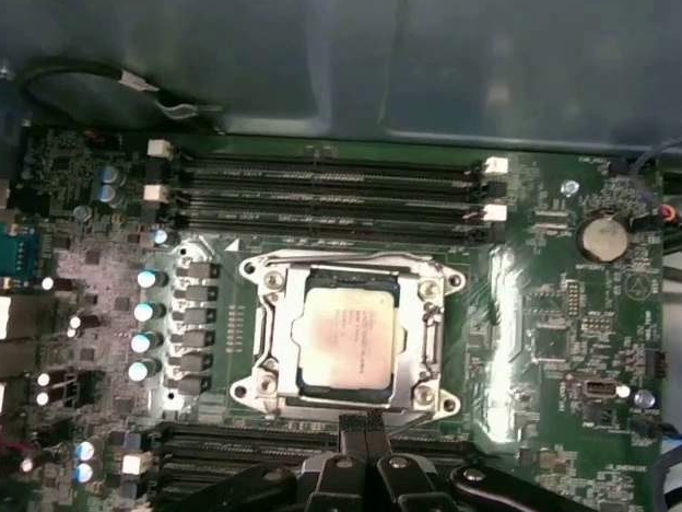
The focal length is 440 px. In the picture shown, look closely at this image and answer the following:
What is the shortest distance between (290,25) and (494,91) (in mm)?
76

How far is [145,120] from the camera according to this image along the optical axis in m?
0.197

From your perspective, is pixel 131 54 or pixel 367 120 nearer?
pixel 131 54

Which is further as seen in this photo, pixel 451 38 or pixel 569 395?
pixel 569 395

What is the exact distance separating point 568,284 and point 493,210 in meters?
0.054

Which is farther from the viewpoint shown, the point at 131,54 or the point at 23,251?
the point at 23,251

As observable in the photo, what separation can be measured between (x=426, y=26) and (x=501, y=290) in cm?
12.1

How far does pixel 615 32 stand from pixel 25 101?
0.196 meters

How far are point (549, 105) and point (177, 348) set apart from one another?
0.184 metres

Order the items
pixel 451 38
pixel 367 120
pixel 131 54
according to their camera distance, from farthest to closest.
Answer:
pixel 367 120 > pixel 131 54 > pixel 451 38

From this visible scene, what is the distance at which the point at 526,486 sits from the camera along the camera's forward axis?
0.101 metres

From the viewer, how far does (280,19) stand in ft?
0.404

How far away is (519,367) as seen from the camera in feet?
0.640

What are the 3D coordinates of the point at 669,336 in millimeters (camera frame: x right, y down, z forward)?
(160, 39, 210)

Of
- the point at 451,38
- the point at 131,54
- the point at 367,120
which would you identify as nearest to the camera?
the point at 451,38

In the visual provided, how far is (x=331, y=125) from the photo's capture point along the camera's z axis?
0.634 ft

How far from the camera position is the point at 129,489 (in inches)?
6.82

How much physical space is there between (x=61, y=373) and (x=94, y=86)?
4.90 inches

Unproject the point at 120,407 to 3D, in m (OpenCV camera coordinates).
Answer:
(-0.100, 0.069, 0.193)

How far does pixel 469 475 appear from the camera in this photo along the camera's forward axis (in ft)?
0.343

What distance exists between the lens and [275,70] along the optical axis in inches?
6.03

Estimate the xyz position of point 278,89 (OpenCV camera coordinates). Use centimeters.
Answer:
(-2.4, -6.4, 16.8)

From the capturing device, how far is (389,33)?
0.125 m
